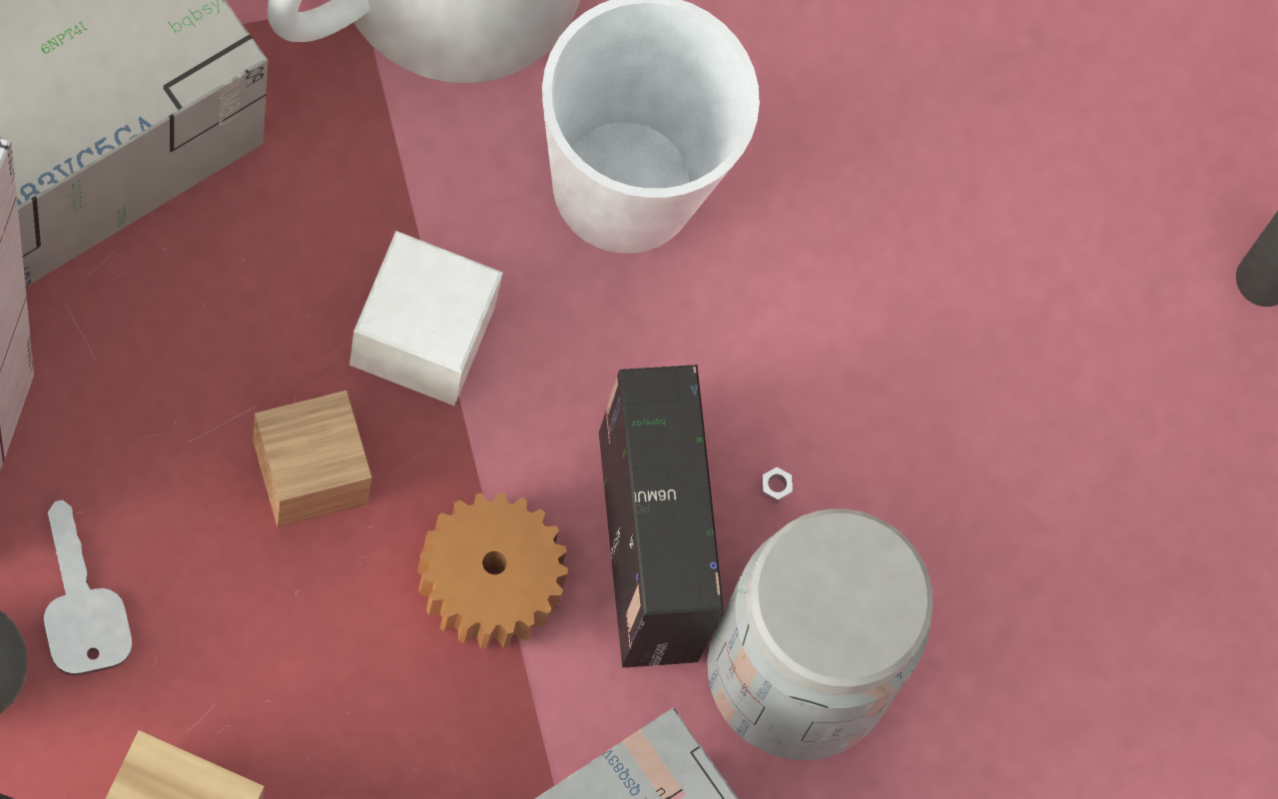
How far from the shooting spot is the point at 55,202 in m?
1.33

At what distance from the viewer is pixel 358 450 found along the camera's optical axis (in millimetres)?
1348

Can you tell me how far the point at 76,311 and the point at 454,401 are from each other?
0.13m

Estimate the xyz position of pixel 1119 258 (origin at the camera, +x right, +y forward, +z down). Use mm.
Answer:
(162, 1429, -48)

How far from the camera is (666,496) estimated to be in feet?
4.31

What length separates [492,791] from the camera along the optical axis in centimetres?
135.0

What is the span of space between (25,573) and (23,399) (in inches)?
2.25

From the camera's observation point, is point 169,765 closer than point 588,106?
Yes

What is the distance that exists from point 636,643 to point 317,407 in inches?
5.00

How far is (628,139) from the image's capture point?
1.42m

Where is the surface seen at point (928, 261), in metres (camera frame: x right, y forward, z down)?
(0.097, 1.421, -0.046)

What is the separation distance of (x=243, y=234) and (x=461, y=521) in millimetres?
126

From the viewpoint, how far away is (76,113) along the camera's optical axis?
1.32 m

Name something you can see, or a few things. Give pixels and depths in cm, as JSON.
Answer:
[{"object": "box", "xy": [660, 516], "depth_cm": 131.2}, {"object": "cube", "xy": [312, 458], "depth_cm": 134.6}]

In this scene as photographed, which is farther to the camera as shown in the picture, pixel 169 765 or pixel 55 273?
pixel 55 273

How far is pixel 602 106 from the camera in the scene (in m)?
1.41

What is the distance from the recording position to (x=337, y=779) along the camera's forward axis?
1346mm
